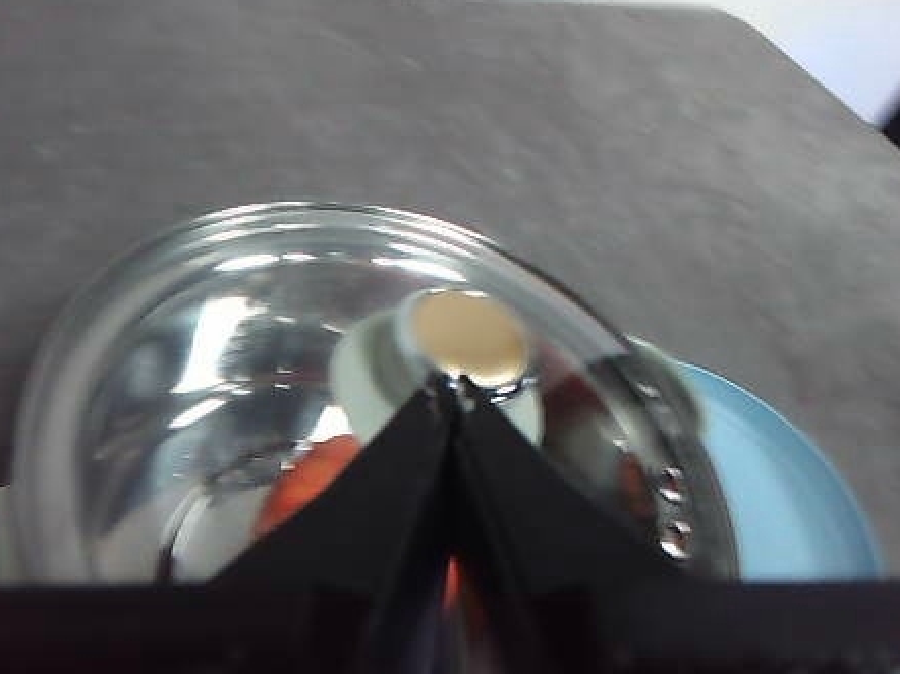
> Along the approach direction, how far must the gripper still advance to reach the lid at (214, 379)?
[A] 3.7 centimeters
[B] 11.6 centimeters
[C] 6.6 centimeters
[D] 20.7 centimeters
[D]
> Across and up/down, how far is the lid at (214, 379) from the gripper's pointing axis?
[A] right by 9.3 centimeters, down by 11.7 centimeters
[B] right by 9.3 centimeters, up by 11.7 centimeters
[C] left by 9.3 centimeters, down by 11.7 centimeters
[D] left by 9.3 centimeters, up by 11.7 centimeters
[C]
